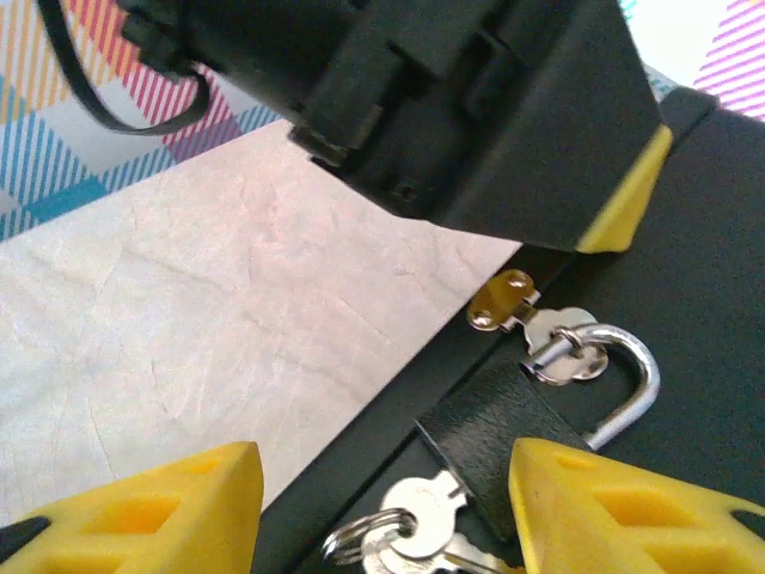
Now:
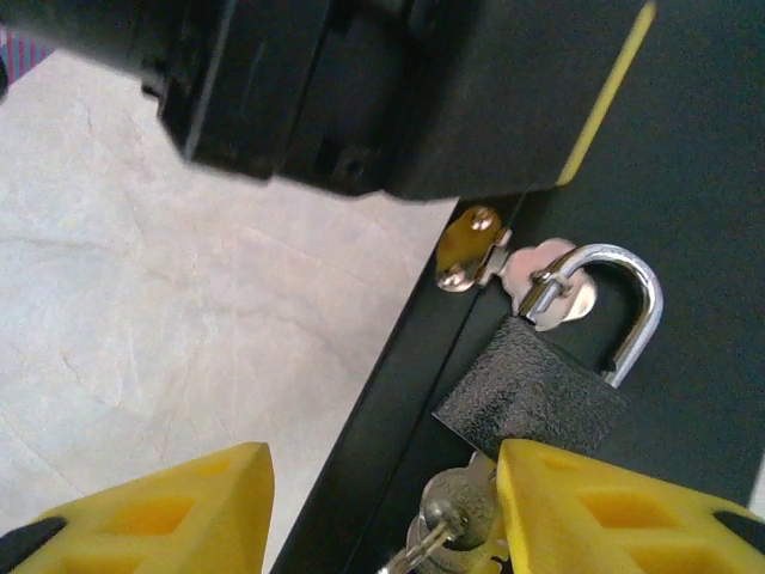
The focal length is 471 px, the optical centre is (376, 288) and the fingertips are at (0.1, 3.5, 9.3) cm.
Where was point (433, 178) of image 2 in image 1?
[465, 213]
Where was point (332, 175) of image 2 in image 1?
[391, 194]
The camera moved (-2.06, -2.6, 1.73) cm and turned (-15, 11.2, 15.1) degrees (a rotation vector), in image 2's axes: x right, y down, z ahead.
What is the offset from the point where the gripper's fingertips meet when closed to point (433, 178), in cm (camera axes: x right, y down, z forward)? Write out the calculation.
Same point in image 1: (465, 213)
Lens distortion: small
Corrected for the turn = (465, 213) rotated by (15, -11.2, -15.1) degrees = (335, 71)
Parallax in y = 71 - 178 = -107 px
Pixels from centre = 71 - 288 = -217 px
Depth = (focal length * move down - pixels from centre * move ahead) / parallax = (471 * (-2.6) - (-217) * 1.73) / (-107) = (-1224.6 - (-375.41)) / (-107) = -849.19 / (-107) = 7.9 cm
Right of the camera = (x - centre x) * depth / focal length = (433 - 376) * 7.9 / 471 = 1.0 cm
Down from the camera = (y - centre y) * depth / focal length = (178 - 288) * 7.9 / 471 = -1.8 cm
From the fingertips = (right, down, depth) - fingertips = (1.0, -1.8, 7.9) - (0.1, 3.5, 9.3) = (0.9, -5.3, -1.4) cm
Between the fingers? no
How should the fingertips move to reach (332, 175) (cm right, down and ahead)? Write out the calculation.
Same point in image 1: (391, 194)
Lens distortion: small
Corrected for the turn = (391, 194) rotated by (15, -11.2, -15.1) degrees = (250, 65)
Parallax in y = 65 - 175 = -110 px
Pixels from centre = 65 - 288 = -223 px
Depth = (focal length * move down - pixels from centre * move ahead) / parallax = (471 * (-2.6) - (-223) * 1.73) / (-110) = (-1224.6 - (-385.79)) / (-110) = -838.81 / (-110) = 7.6 cm
Right of the camera = (x - centre x) * depth / focal length = (332 - 376) * 7.6 / 471 = -0.7 cm
Down from the camera = (y - centre y) * depth / focal length = (175 - 288) * 7.6 / 471 = -1.8 cm
From the fingertips = (right, down, depth) - fingertips = (-0.7, -1.8, 7.6) - (0.1, 3.5, 9.3) = (-0.8, -5.3, -1.7) cm
Between the fingers? no
